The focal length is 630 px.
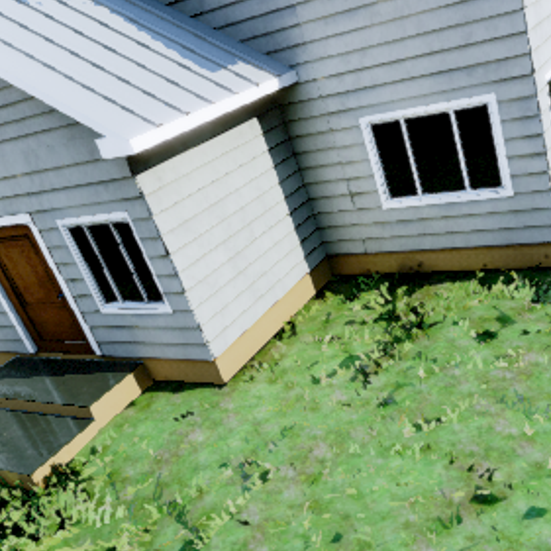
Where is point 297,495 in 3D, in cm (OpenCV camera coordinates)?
(25, 212, 610)

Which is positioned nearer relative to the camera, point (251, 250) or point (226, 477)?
point (226, 477)

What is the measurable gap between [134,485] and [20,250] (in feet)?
13.1

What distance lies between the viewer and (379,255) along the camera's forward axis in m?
9.79

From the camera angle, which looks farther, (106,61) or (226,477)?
(106,61)

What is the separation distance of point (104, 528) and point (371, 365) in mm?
3395

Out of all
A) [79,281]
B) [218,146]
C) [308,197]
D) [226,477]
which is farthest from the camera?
[308,197]

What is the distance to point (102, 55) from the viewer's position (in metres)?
8.03

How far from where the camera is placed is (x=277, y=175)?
941 cm

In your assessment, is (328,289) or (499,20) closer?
(499,20)

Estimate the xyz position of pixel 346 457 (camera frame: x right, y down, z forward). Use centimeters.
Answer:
(75, 185, 631)

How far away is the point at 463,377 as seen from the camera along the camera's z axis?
268 inches

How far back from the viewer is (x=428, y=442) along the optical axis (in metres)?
6.06

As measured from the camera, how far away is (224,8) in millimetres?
9220

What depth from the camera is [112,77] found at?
25.2 feet

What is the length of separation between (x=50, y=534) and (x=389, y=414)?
3.65 m

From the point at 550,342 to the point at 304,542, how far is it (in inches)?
139

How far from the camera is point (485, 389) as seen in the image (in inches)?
255

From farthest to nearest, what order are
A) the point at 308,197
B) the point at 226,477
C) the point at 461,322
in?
the point at 308,197
the point at 461,322
the point at 226,477

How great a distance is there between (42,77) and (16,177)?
1.74m

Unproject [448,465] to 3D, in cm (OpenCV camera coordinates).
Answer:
(163, 178, 567)

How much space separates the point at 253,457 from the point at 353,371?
1.66 m

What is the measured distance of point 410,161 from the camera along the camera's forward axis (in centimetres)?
871
